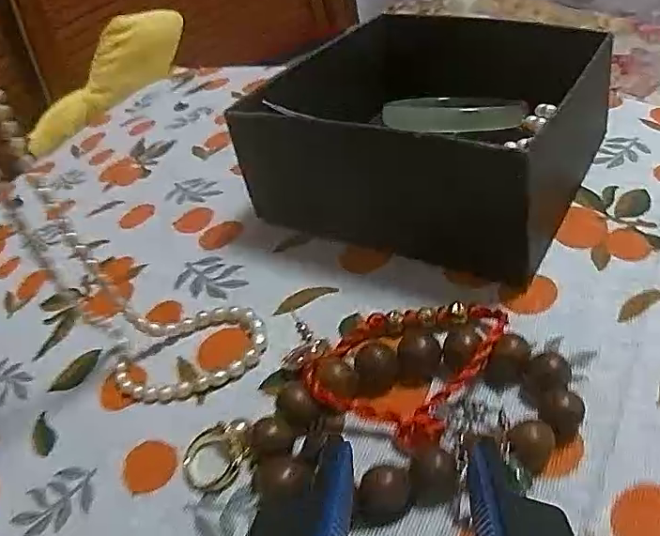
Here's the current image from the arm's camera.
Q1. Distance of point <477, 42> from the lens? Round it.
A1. Estimated at 11 in.

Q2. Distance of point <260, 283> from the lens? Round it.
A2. Estimated at 9 in.

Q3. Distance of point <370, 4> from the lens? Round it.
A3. Estimated at 88 in.

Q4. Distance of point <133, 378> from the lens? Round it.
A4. Estimated at 8 in.

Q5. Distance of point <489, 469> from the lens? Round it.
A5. Estimated at 4 in.

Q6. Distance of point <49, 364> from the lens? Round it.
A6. Estimated at 9 in.

